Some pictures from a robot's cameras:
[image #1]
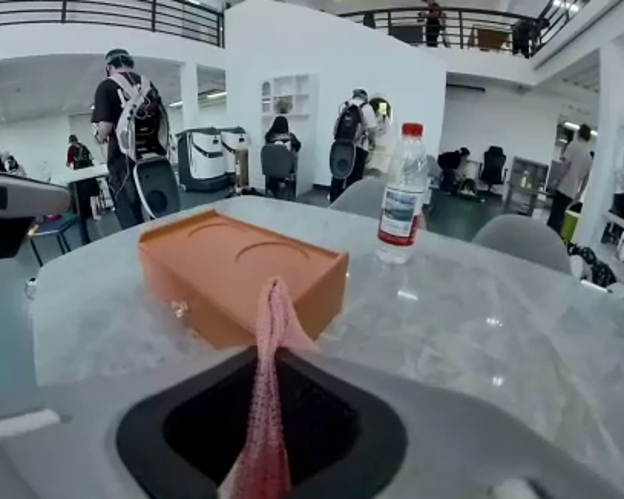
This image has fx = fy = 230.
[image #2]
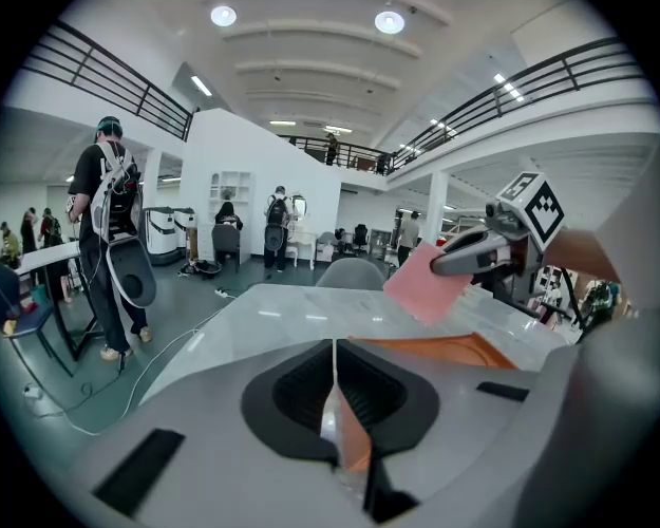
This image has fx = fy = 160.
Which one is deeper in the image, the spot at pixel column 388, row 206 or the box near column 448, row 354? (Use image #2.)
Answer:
spot at pixel column 388, row 206
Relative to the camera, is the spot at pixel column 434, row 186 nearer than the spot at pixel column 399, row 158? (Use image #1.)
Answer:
Nope
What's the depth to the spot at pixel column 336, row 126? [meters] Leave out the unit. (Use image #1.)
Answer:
2.69
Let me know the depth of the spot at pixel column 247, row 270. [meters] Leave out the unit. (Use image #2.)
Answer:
2.64
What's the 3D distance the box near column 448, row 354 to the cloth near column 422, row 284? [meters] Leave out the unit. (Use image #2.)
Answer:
0.12
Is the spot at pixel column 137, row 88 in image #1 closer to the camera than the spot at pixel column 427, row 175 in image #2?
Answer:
Yep
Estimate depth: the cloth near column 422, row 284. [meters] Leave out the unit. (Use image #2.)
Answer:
0.22
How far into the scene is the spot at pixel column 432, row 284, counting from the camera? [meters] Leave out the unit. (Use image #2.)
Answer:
0.22
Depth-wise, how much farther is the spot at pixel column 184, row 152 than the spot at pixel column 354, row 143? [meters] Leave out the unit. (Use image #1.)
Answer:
0.50
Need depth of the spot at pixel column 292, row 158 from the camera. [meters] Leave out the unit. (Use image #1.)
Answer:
2.76
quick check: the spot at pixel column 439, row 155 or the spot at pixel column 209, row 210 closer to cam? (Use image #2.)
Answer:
spot at pixel column 439, row 155
